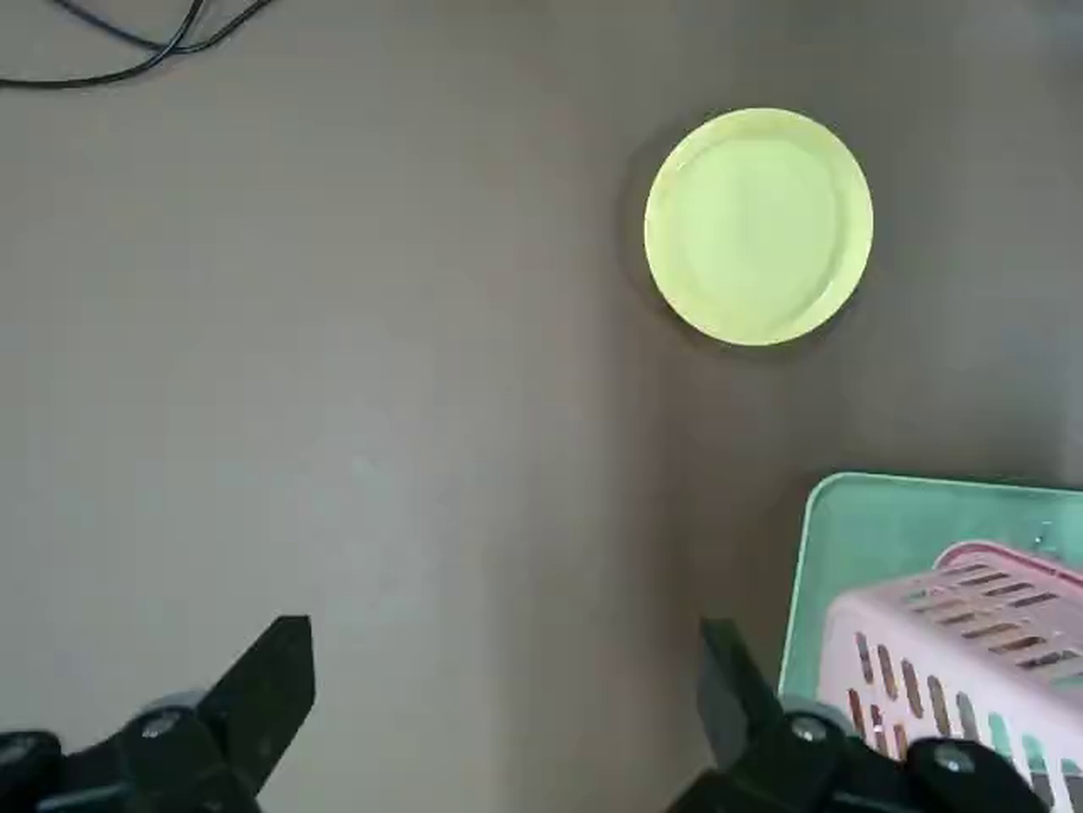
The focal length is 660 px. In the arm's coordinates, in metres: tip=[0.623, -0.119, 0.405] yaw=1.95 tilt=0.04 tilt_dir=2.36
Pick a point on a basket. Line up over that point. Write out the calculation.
Basket: at (965, 647)
Spot straight below the gripper: (523, 423)
Gap right in the picture ~ 0.208 m
Gap up in the picture ~ -0.077 m
Picture right, in the arm's axes = (cos(yaw), sin(yaw)) = (cos(1.95), sin(1.95)) = (-0.370, 0.929)
Picture up, in the arm's axes = (-sin(yaw), cos(yaw)) = (-0.929, -0.370)
Move = gap right * picture right + gap up * picture up = 0.208 * (-0.370, 0.929) + (-0.077) * (-0.929, -0.370) = (-0.005, 0.222) m
New position = tip + move = (0.623, -0.119) + (-0.005, 0.222) = (0.618, 0.103) m
Length of the move = sqrt((-0.005)**2 + 0.222**2) = 0.222 m
Lined up before the move (within 0.02 m)? 0.222 >= 0.02, so no
